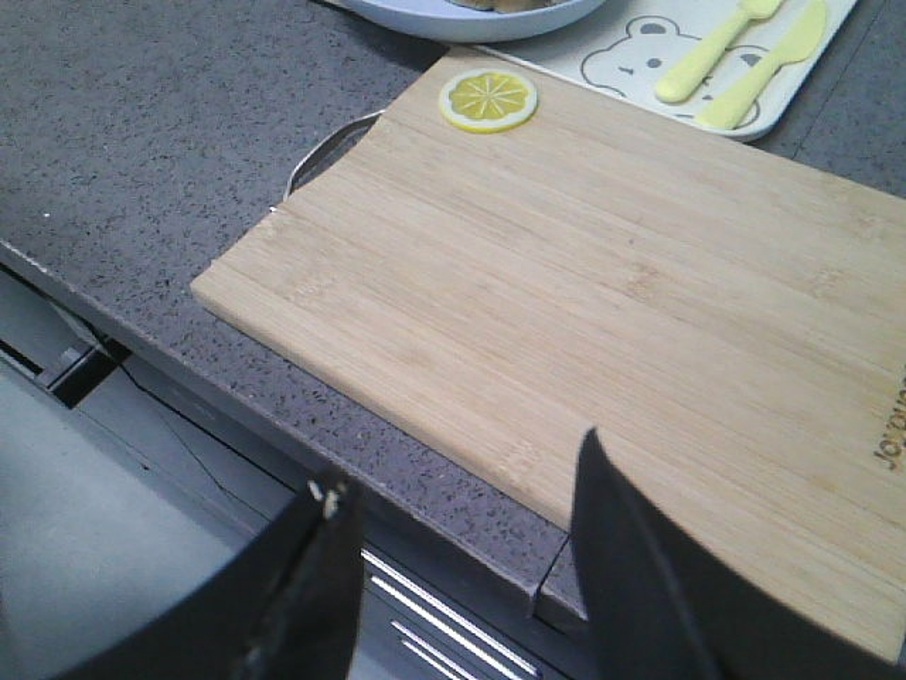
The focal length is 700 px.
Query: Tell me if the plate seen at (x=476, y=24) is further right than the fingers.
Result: Yes
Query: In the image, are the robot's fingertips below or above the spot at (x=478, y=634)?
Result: Above
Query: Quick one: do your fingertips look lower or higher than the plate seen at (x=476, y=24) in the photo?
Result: Lower
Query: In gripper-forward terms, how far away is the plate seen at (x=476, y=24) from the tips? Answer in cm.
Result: ~36.6 centimeters
